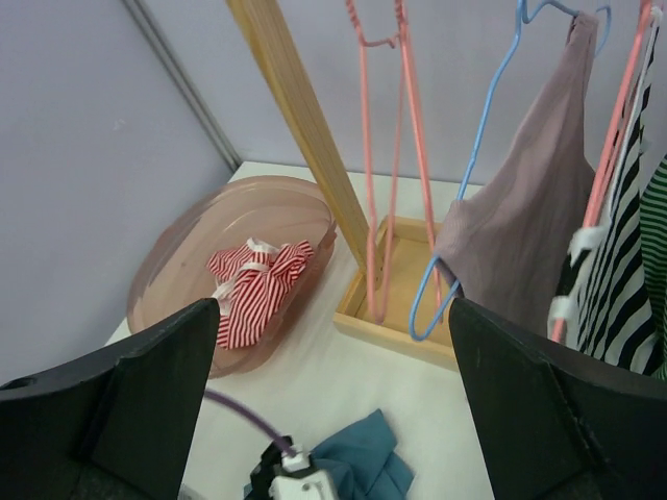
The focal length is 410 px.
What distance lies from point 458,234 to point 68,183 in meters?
0.796

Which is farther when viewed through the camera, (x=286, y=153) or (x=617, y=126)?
(x=286, y=153)

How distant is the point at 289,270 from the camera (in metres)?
0.700

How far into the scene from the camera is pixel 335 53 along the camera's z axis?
0.719 m

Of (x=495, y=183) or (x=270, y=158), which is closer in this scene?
(x=495, y=183)

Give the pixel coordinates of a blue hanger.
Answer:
(473,161)

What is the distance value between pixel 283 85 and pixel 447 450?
0.506 metres

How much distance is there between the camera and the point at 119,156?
0.857 m

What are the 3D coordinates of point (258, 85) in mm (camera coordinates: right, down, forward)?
(-168, -359, 864)

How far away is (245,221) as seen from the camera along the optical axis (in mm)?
921

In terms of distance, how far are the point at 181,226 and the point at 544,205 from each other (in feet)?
2.295

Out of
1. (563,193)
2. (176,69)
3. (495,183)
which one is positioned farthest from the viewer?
(176,69)

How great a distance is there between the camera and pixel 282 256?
2.410 feet

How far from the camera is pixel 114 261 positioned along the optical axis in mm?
898

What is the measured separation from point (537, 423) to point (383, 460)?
53.3 centimetres

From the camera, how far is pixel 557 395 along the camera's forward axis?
0.078m

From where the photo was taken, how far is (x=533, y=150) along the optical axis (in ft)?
1.132

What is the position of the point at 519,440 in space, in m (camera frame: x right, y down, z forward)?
(0.043, 0.043, 0.095)
